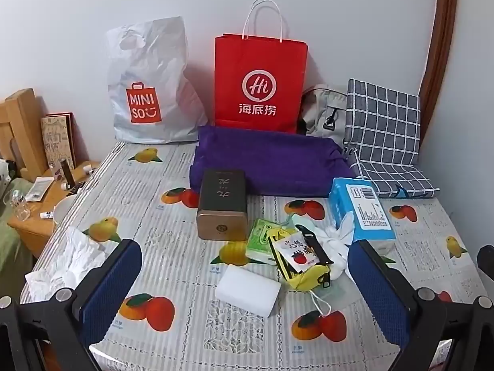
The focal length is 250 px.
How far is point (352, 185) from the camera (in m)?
0.453
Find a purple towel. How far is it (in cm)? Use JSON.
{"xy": [281, 164], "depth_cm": 58.3}
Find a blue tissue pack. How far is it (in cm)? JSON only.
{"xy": [350, 195], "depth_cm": 42.8}
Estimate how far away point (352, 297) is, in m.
0.319
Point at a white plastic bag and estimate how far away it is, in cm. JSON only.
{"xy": [156, 104], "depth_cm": 52.7}
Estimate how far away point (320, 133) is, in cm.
65.7
